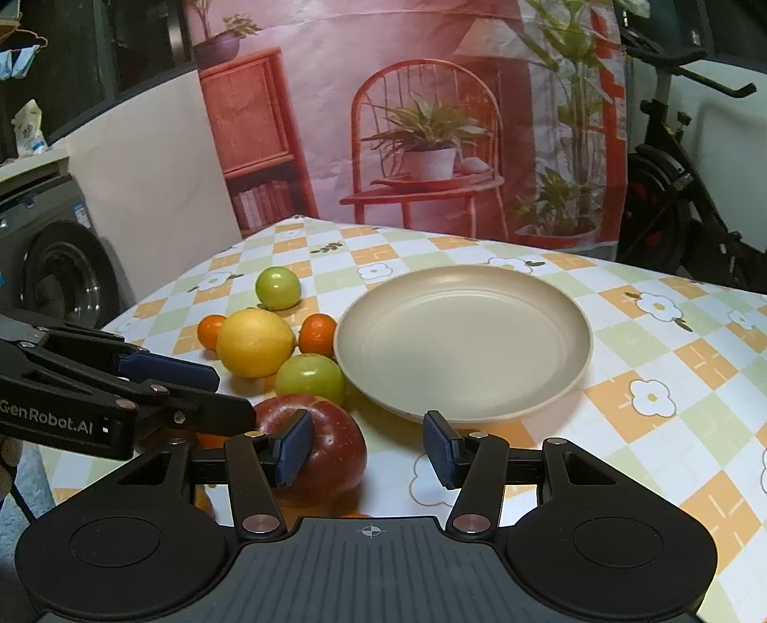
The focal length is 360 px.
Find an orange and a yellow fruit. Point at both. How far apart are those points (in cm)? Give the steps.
Orange: pixel (318, 329), depth ~ 27.7 cm
Yellow fruit: pixel (257, 340), depth ~ 26.1 cm
Difference in the image plane ~ 4.5 cm
Depth difference = 27.7 - 26.1 = 1.6 cm
Total distance = sqrt(difference in the image plane**2 + depth difference**2) = sqrt(4.5**2 + 1.6**2) = 4.8 cm
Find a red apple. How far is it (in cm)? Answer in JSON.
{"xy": [336, 461], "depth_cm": 14.1}
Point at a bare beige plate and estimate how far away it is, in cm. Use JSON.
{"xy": [478, 344], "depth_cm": 27.3}
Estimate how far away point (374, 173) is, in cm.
85.1
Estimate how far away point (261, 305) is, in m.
0.394
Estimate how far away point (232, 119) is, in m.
0.707
